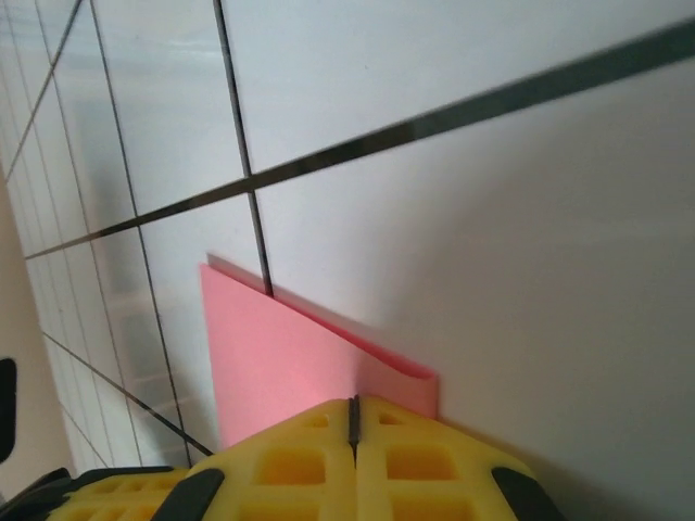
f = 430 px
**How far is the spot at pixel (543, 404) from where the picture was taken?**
2.5 in

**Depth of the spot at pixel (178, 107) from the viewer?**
5.3 in

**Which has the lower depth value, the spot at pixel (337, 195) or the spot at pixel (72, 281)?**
the spot at pixel (337, 195)

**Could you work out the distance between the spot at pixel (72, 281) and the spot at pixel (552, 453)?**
14.5 in

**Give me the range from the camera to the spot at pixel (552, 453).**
2.5 in

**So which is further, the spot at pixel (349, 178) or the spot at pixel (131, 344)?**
the spot at pixel (131, 344)

